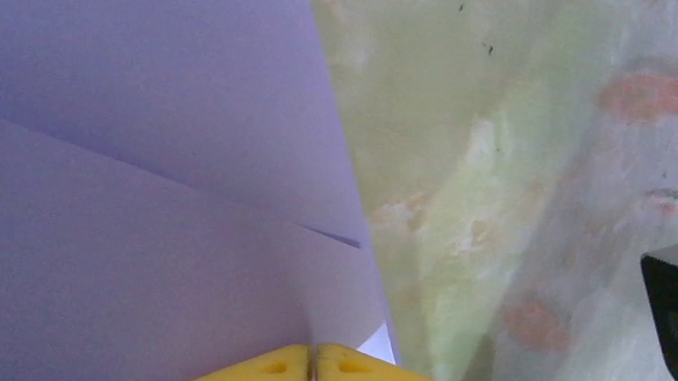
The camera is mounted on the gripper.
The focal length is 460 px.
How far left/right must the TCP travel to sit in line with the lilac paper at (144, 207)? Give it in millimeters. 26 mm to the left
Which vertical way does the arm shift, in its camera's picture, to aim straight at the lilac paper at (144, 207)? Up
